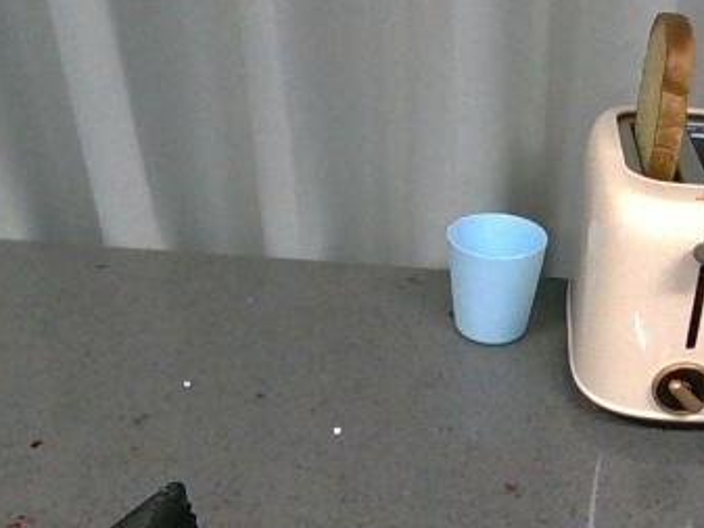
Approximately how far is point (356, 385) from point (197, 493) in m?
0.146

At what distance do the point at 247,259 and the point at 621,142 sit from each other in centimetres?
37.5

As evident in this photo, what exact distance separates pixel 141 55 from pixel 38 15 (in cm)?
9.3

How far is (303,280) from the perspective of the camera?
76.2 centimetres

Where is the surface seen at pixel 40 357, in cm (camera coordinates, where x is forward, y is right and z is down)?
(66.3, -23.4, 7.3)

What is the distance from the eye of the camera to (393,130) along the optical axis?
740 mm

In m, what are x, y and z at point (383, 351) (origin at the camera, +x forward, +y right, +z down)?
(0.649, 0.025, 0.069)

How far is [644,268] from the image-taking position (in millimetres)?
492

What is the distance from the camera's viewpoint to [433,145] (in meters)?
0.723

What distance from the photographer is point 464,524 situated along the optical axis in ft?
1.551

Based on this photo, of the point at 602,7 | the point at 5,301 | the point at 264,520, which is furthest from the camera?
the point at 5,301

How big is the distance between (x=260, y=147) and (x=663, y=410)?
1.354 ft

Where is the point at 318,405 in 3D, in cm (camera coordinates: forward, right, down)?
(58.7, -2.3, 10.0)

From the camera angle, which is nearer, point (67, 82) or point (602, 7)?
point (602, 7)

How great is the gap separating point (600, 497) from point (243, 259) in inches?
17.03

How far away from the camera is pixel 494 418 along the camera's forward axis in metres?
0.563

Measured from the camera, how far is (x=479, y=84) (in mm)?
686

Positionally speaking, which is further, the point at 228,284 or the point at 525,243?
the point at 228,284

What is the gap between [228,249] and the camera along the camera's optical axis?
2.740ft

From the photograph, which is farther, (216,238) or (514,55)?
(216,238)

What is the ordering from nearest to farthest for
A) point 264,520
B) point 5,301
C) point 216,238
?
1. point 264,520
2. point 5,301
3. point 216,238

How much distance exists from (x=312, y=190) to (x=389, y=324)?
6.13 inches

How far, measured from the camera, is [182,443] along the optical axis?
556mm
